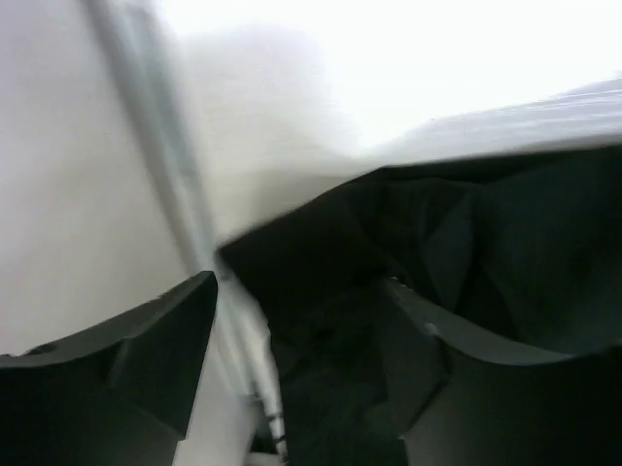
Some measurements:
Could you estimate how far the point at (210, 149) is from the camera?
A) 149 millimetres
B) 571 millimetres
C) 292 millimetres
A
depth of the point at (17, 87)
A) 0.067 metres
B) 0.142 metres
B
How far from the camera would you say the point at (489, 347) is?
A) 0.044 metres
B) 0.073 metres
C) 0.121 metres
B
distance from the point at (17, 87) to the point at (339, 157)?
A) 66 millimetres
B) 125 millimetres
B
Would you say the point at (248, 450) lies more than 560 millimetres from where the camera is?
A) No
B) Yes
A
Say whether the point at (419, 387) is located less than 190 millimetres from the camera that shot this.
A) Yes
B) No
A
